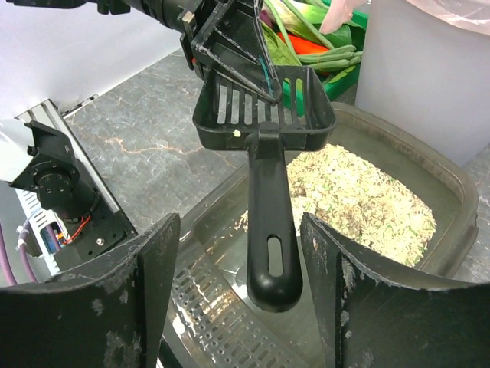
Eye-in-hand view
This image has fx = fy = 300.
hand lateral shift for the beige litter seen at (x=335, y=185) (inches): 6 right
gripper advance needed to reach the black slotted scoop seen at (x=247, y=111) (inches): 5
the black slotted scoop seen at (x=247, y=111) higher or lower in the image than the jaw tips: higher
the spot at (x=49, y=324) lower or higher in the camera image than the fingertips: lower
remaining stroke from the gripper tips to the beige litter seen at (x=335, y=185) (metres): 0.19
